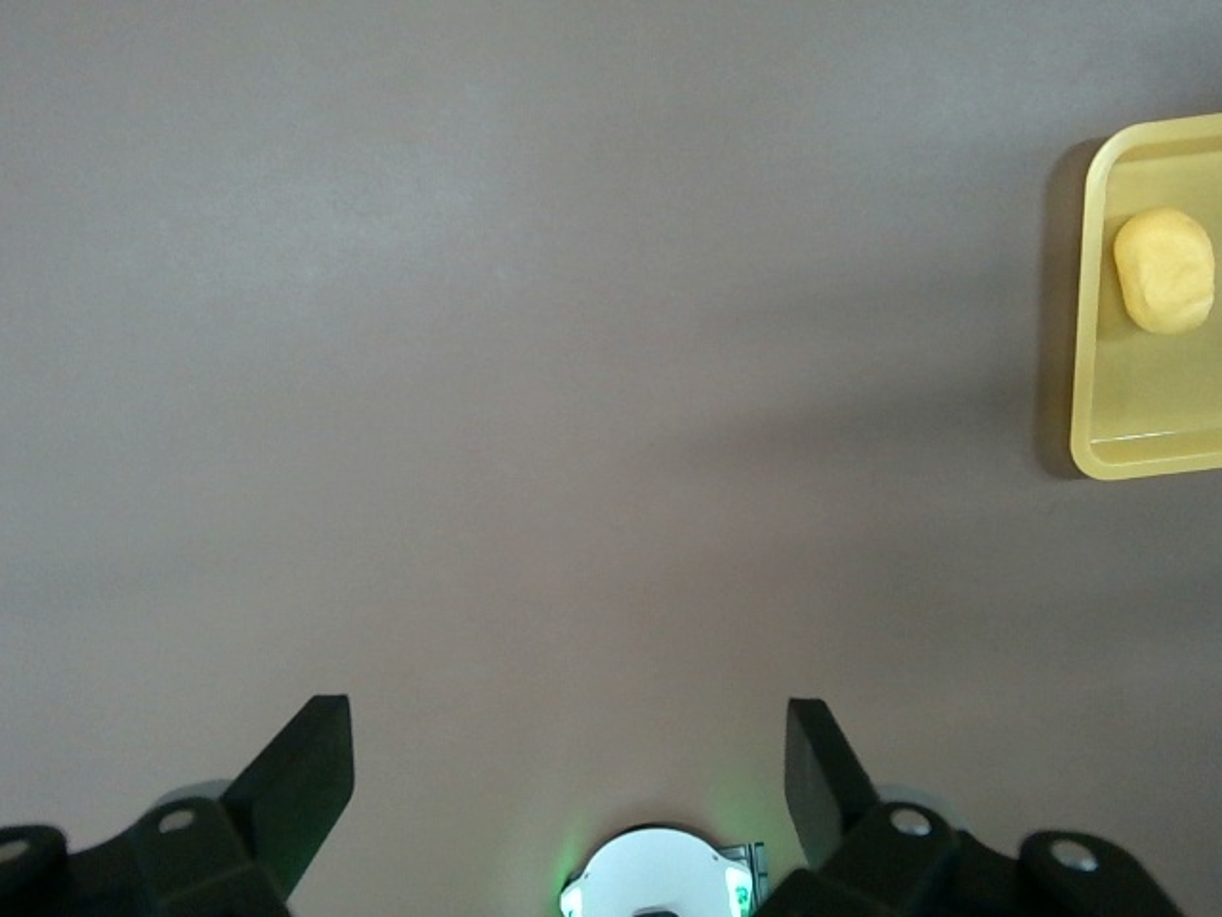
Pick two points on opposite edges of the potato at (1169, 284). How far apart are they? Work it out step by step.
True span ≈ 9.1 cm
Edge pixels: (1154, 209), (1180, 332)
Apparent span = sqrt((1180 - 1154)^2 + (332 - 209)^2) = 126 px
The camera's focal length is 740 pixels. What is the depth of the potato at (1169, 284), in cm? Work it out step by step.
Distance = focal length * true span / apparent span = 740 * 9.1 / 126 = 53.4 cm
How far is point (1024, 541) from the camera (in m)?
0.611
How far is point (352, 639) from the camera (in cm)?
64.0
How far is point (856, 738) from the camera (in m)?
0.663
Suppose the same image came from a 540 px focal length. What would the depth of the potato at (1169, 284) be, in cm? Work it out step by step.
Distance = focal length * true span / apparent span = 540 * 9.1 / 126 = 39.0 cm
